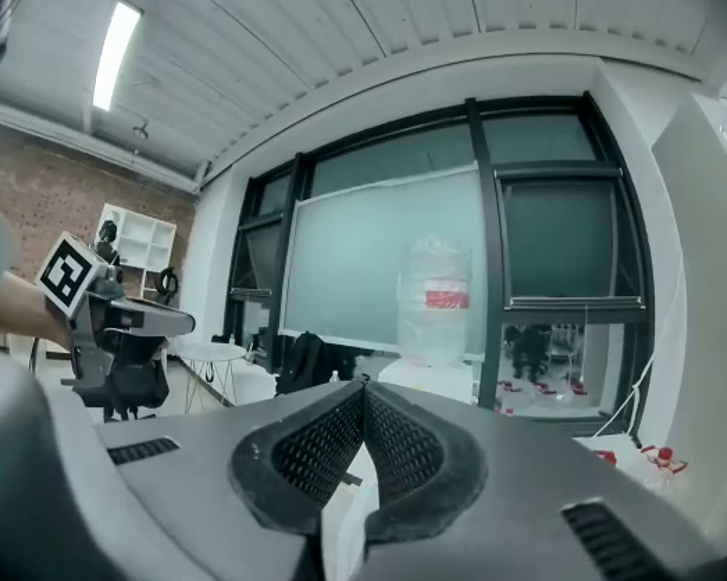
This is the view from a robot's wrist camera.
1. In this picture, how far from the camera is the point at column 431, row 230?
4.2 ft
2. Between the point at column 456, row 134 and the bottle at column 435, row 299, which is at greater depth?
The point at column 456, row 134
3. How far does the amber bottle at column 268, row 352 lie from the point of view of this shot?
I don't see any amber bottle in this image.
